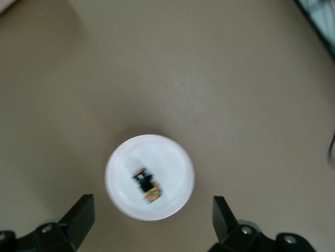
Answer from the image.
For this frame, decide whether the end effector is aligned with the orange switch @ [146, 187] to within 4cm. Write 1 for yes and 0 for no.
0
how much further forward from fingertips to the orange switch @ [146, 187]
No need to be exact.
9in.
